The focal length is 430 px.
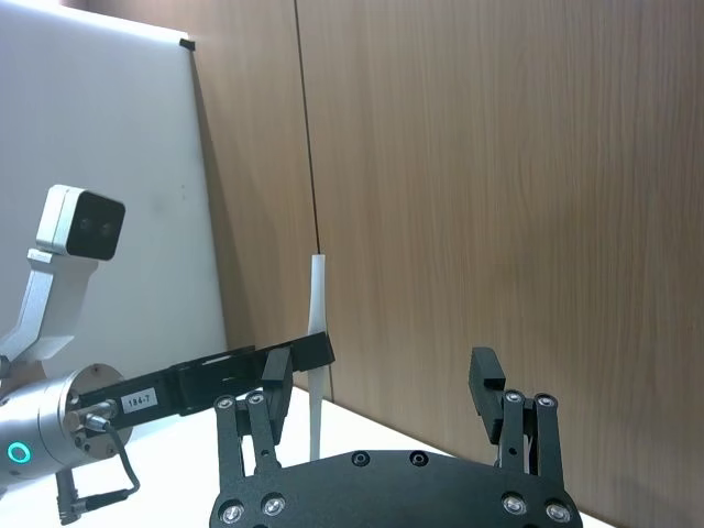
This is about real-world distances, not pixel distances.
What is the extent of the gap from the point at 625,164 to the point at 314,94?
0.424 metres

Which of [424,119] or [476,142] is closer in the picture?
[476,142]

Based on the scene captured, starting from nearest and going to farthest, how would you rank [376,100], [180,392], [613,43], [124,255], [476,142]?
[180,392] → [613,43] → [476,142] → [376,100] → [124,255]

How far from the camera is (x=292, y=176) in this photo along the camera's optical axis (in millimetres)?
699

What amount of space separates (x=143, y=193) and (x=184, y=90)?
0.729 feet

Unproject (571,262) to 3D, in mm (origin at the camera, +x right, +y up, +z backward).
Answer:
(206, 2, -408)

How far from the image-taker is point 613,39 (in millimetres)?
351

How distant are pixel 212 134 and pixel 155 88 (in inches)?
5.09

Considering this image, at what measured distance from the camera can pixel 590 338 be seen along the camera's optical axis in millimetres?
408

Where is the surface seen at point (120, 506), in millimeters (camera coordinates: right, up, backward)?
(-283, -294, -519)

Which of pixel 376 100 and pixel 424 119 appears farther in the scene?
pixel 376 100

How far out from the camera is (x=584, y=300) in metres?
0.406

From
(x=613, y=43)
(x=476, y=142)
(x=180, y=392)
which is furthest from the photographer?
(x=476, y=142)

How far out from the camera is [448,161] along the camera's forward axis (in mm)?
487

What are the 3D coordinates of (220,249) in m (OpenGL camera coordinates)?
(-0.285, 0.032, -0.923)

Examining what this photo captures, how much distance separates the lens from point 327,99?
610 mm

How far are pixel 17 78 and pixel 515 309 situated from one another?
2.624ft

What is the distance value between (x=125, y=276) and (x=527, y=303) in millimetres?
706

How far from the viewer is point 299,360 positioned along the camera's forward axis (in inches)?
9.34

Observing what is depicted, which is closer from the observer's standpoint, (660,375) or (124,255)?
(660,375)

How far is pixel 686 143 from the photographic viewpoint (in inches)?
12.94

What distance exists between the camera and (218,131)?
838mm

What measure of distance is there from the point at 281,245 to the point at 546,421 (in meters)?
0.652
